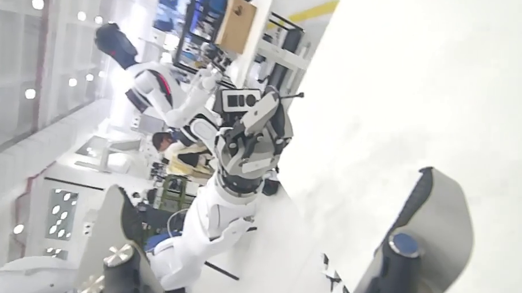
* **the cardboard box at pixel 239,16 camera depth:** 1.7 meters
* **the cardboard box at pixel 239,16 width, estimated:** 0.2 meters
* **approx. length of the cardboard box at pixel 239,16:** 0.3 meters
